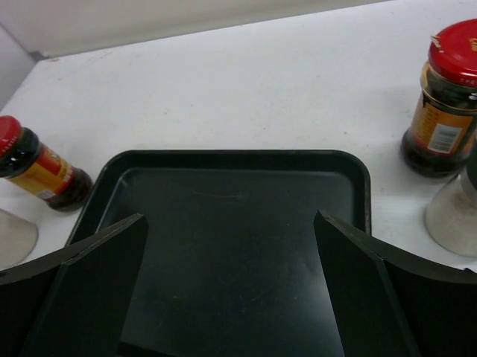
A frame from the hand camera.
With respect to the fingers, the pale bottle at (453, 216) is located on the right.
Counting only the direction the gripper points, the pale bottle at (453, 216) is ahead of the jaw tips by 4.6 centimeters.
